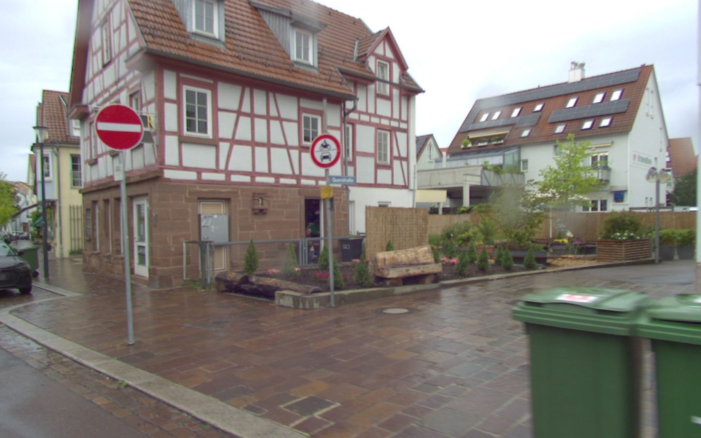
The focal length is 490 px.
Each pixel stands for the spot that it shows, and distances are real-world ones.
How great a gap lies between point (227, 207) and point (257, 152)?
5.86ft

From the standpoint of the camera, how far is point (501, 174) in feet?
134

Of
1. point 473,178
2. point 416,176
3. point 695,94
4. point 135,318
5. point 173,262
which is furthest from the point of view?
point 473,178

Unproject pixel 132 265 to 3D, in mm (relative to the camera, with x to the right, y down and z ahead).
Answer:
(-6277, 1295, 13755)

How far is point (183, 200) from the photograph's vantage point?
12.2 metres

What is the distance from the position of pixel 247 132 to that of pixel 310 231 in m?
3.93

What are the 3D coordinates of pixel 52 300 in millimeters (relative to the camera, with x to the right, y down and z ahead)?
(-7029, 1866, 11160)

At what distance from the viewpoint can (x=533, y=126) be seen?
147ft

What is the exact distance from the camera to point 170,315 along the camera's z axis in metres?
11.9

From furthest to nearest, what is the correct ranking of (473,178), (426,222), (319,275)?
(473,178) → (426,222) → (319,275)

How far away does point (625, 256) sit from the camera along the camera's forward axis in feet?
51.9

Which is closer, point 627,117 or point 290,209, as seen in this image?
point 290,209

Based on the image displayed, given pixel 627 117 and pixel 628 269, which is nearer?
pixel 628 269

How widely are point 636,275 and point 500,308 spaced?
19.9 feet

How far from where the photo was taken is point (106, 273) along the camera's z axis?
1542cm

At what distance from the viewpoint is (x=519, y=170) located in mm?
44346

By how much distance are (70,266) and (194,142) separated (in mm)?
14768

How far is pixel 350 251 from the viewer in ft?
50.1

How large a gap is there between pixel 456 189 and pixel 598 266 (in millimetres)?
27228

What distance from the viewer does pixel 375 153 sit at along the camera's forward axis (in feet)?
26.5

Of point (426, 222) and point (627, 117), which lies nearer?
point (426, 222)

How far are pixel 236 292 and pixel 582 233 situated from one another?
2466 cm

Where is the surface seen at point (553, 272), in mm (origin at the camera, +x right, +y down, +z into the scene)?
(5220, 1335, 12716)
